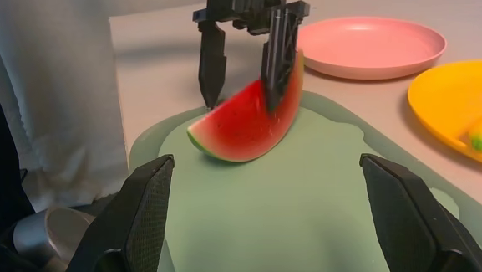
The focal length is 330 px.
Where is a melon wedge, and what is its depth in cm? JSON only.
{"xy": [238, 131], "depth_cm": 26.2}
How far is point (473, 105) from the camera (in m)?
0.296
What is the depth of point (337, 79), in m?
0.370
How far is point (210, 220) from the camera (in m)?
0.221
